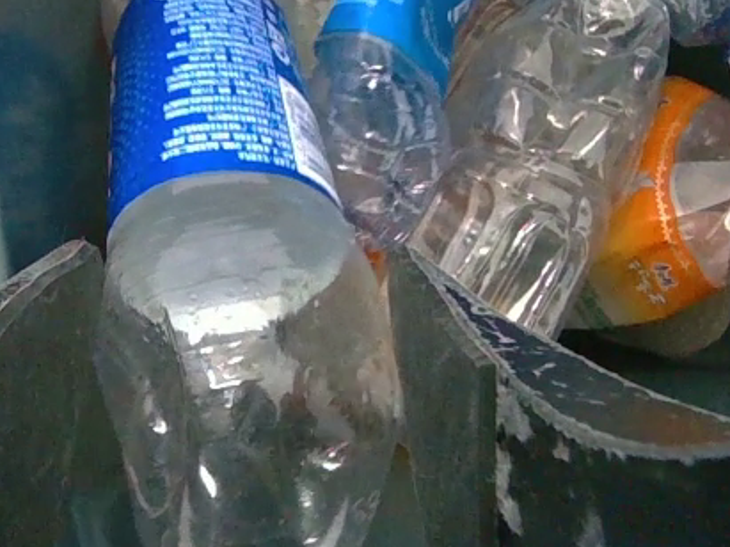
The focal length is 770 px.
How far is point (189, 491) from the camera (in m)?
0.13
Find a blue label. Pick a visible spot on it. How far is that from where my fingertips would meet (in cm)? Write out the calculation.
Where the fingertips would meet: at (243, 258), depth ≈ 14.9 cm
Blue label: at (208, 102), depth ≈ 16.5 cm
Forward = object depth - fingertip depth = 16.5 - 14.9 = 1.6 cm
Right of the fingertips ≈ -0.8 cm
Down from the fingertips ≈ -3.2 cm
Total distance = sqrt(forward^2 + right^2 + down^2) = sqrt(1.6^2 + (-0.8)^2 + (-3.2)^2) = 3.7 cm
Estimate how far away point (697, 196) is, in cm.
25.7
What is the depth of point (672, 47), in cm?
29.0
